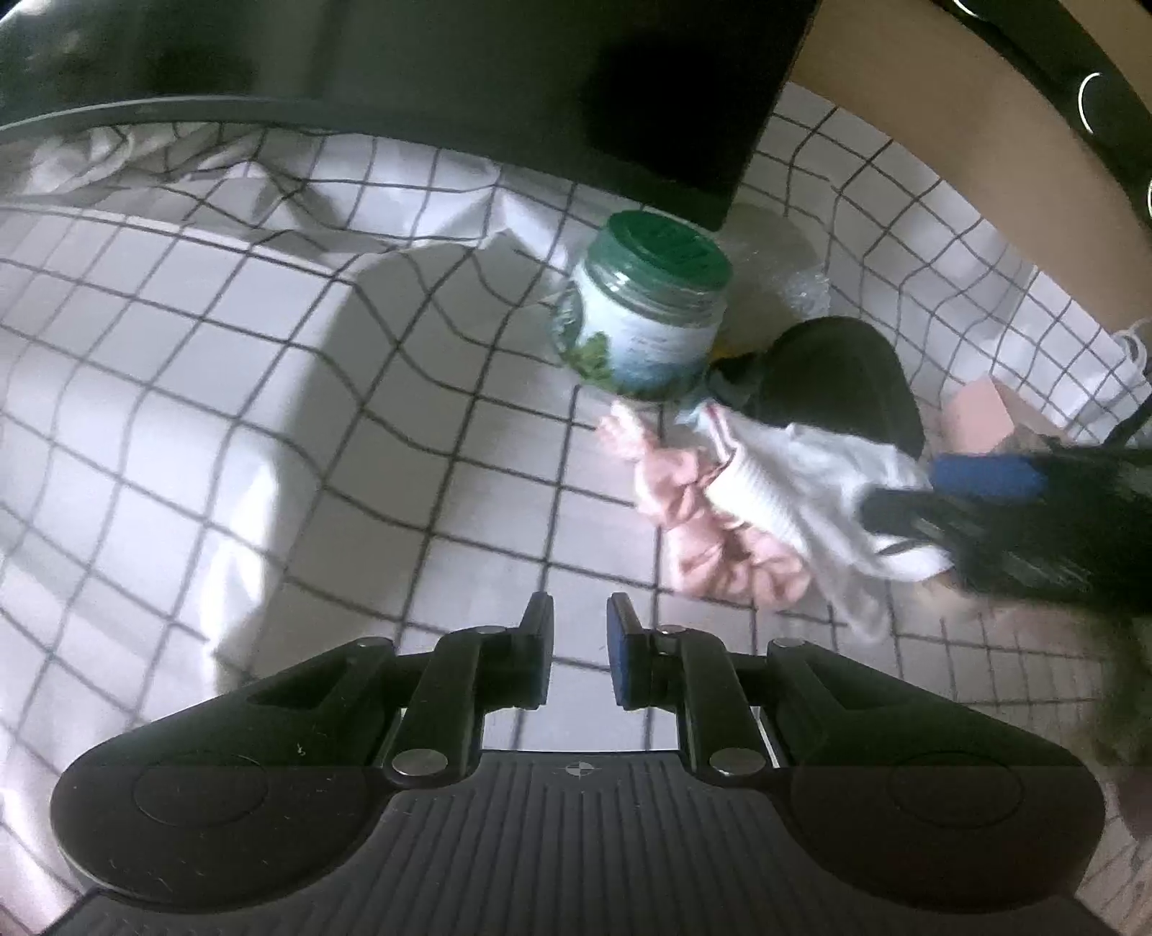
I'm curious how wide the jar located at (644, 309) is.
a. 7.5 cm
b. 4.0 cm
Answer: a.
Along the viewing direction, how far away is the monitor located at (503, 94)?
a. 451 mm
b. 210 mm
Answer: b.
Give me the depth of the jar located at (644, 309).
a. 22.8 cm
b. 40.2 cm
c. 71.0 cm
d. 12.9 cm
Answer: a.
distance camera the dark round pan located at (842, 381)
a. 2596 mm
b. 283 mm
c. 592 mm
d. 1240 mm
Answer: b.
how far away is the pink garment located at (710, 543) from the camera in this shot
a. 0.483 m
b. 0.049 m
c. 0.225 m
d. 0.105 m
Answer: c.
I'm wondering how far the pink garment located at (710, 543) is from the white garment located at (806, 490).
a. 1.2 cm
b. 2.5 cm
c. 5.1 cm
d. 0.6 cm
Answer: c.
